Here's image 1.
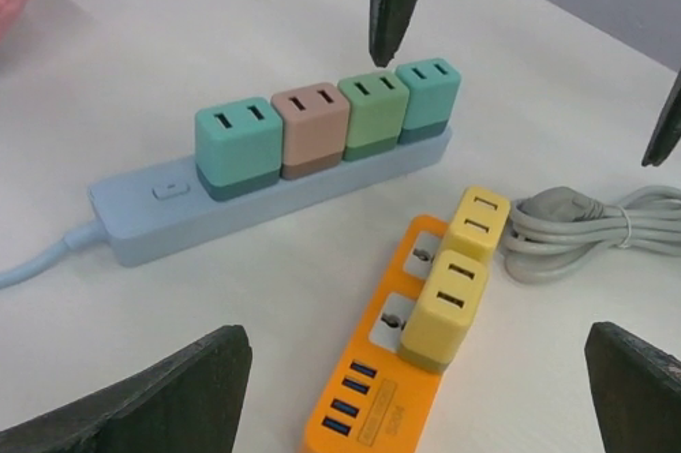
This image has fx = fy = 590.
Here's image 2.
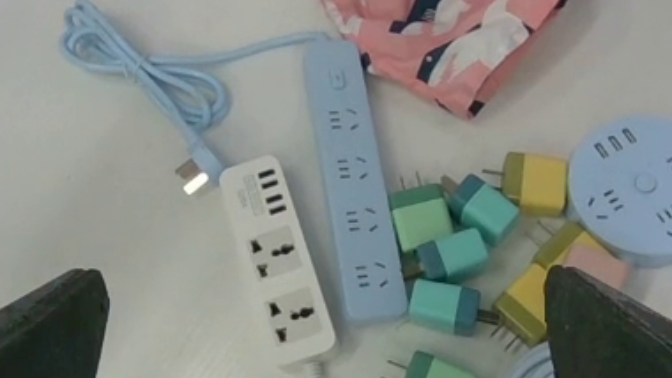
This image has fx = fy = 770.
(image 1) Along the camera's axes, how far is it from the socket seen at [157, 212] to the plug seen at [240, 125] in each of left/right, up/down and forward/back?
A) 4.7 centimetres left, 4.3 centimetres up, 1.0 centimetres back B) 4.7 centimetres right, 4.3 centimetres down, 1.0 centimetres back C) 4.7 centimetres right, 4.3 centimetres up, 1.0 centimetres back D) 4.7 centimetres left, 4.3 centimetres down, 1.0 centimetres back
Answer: C)
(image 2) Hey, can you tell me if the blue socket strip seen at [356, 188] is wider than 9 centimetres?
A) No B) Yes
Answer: A)
